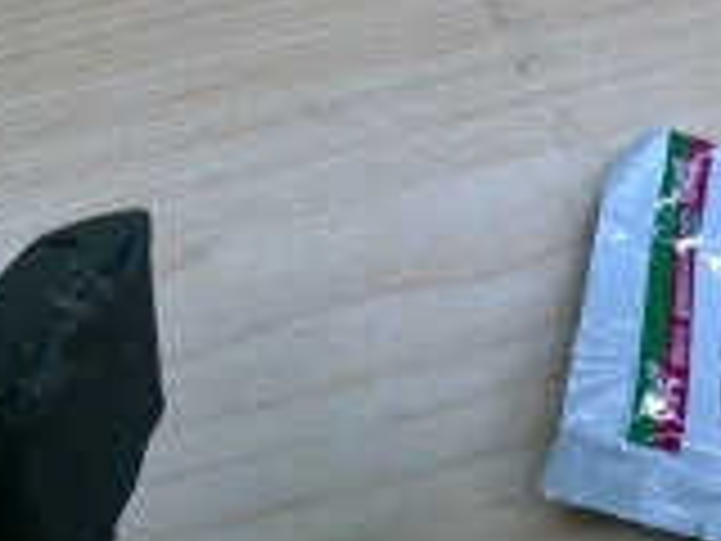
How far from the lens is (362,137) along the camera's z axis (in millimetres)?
166

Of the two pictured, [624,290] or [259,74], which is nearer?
[624,290]

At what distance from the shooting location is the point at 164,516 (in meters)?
0.134

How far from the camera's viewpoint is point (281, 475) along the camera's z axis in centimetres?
13.8

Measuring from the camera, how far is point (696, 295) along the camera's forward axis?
0.478 ft

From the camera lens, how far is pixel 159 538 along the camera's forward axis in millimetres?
132

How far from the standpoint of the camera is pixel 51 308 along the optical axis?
3.38 inches

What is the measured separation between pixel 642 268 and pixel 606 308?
1.0 centimetres

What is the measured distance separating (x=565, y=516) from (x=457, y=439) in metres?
0.019

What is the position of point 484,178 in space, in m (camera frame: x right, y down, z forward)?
(0.021, -0.015, 0.164)

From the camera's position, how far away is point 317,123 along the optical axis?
0.547 ft

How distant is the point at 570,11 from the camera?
184mm

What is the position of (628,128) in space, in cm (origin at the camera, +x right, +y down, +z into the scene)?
(4.7, -2.5, 17.2)

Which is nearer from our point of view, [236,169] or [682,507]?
[682,507]

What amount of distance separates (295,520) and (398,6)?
9.6cm

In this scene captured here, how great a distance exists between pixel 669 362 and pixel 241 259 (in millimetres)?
66

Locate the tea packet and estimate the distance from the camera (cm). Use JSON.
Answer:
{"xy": [691, 358], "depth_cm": 13.8}
